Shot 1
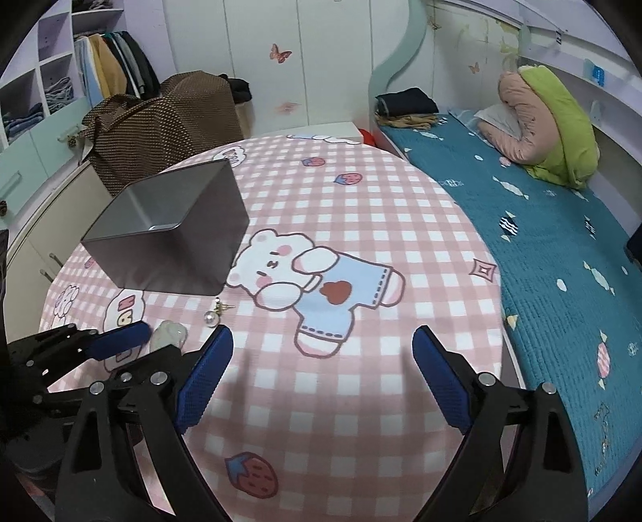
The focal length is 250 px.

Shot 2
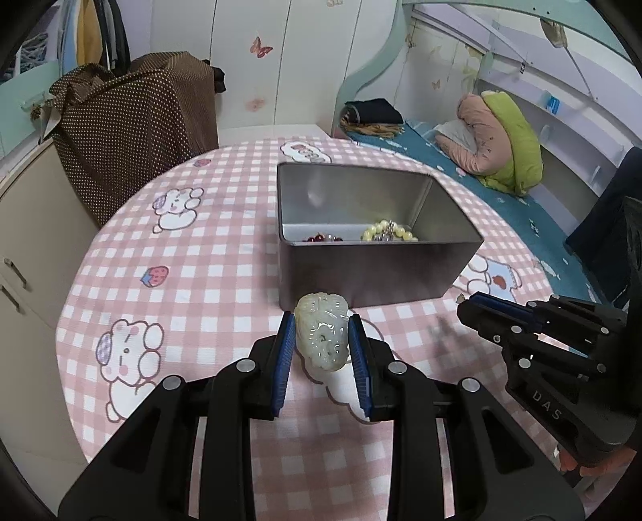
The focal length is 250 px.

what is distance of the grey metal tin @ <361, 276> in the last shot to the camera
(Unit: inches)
5.9 inches

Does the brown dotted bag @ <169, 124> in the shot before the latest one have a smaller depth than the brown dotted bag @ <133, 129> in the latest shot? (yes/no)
no

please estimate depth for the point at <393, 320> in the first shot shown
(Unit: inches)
5.9 inches

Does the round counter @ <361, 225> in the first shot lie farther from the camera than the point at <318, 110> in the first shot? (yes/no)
no

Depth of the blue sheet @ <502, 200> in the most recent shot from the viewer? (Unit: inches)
40.6 inches

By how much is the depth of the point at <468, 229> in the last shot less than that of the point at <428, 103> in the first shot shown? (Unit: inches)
33.5 inches

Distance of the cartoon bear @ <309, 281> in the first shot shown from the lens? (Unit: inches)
7.0 inches

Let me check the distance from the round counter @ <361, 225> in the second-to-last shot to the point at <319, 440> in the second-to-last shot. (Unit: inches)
6.6 inches

